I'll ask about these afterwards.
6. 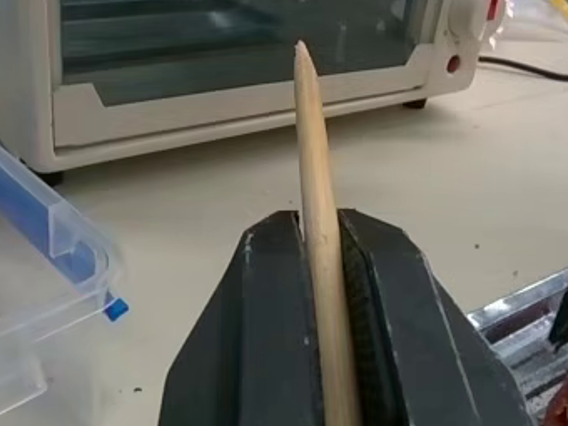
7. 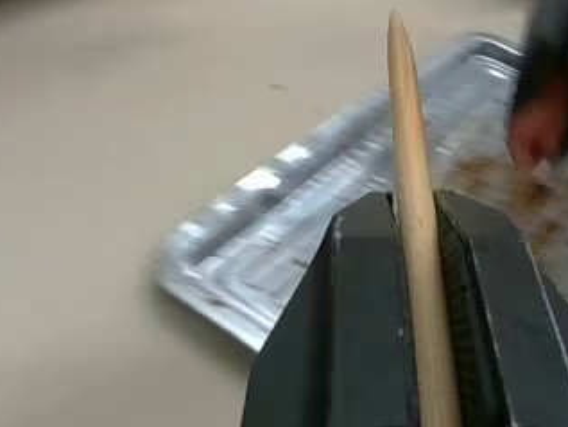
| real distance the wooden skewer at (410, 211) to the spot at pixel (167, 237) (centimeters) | 15 |
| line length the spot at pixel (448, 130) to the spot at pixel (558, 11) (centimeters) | 10 |
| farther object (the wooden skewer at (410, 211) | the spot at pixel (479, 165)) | spot at pixel (479, 165) |
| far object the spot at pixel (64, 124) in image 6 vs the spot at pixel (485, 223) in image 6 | spot at pixel (485, 223) in image 6 |
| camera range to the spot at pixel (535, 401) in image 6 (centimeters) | 25 |
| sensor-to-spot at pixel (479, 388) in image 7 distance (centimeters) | 6 |
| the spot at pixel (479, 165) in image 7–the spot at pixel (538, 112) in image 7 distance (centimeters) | 8 |
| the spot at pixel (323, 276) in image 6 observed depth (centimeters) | 8 |
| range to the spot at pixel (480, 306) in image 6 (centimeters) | 30 |
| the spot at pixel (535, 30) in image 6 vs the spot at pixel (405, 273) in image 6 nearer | spot at pixel (405, 273) in image 6 |
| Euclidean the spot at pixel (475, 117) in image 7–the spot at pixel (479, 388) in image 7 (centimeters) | 26 |
